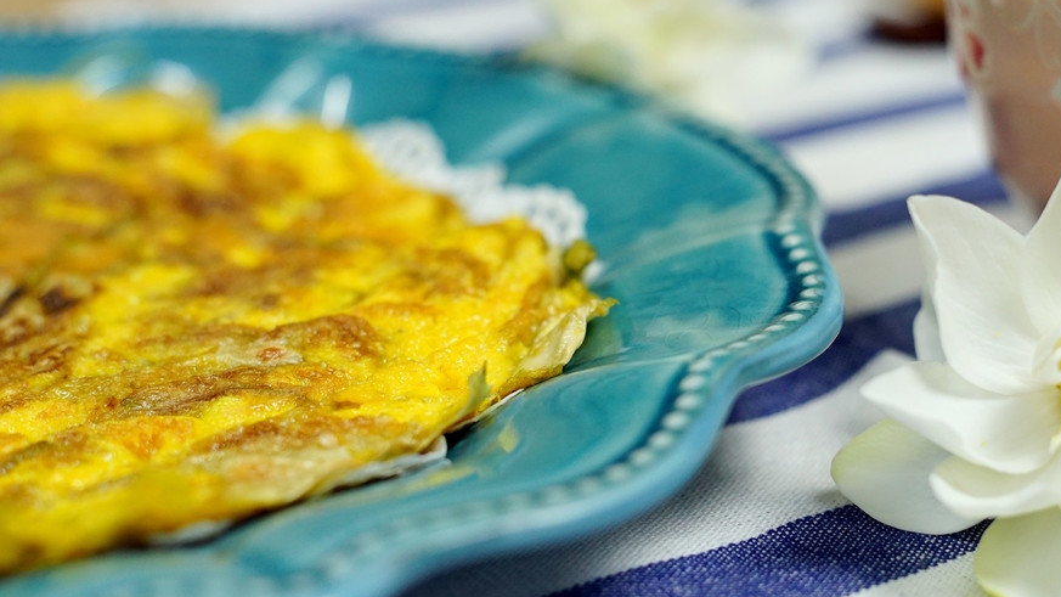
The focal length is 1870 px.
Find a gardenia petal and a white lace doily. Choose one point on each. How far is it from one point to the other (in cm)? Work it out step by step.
Gardenia petal: pixel (971, 416), depth ≈ 31.5 cm
White lace doily: pixel (472, 181), depth ≈ 43.0 cm
Offset across the image ≈ 10.8 cm
Depth offset = 43.0 − 31.5 = 11.5 cm
Total distance = √(offset across the image² + depth offset²) = √(10.8² + 11.5²) = 15.8 cm
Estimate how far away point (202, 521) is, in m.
0.30
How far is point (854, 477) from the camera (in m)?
0.33
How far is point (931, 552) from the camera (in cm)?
32.5
